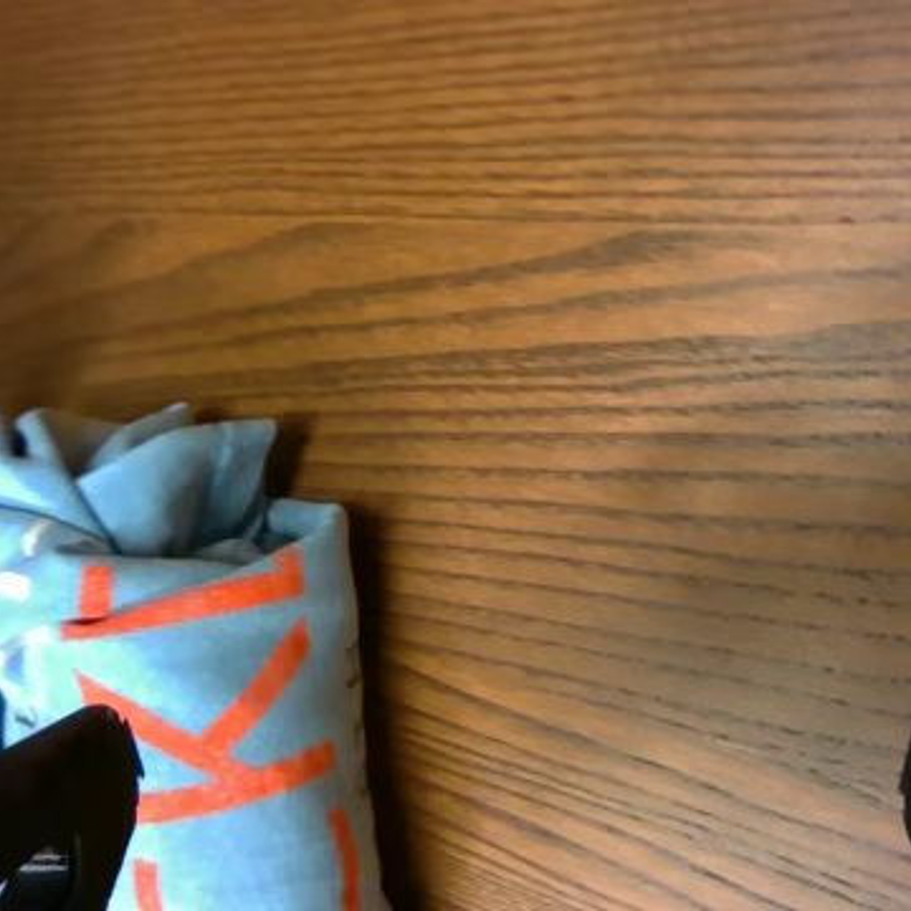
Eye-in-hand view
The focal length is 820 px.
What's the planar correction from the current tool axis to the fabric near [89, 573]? You'd move 10.3 cm left and 3.6 cm down.
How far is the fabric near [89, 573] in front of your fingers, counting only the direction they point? Roughly 9.3 cm ahead of the tips.
